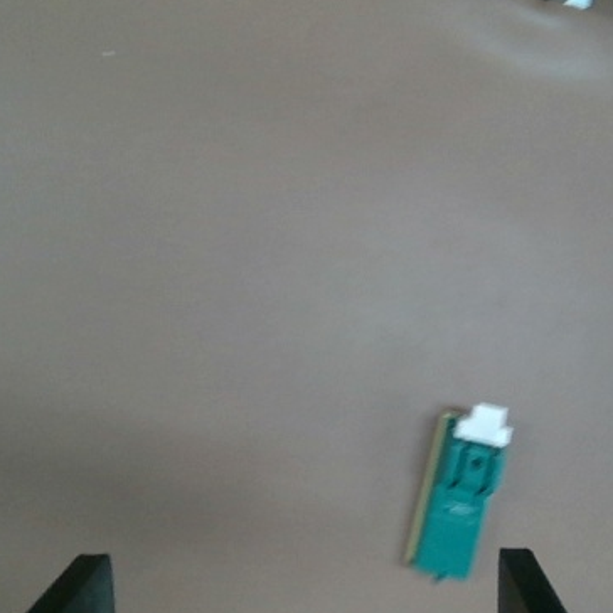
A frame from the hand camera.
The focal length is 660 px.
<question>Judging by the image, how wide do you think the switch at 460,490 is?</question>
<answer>Approx. 2.1in</answer>
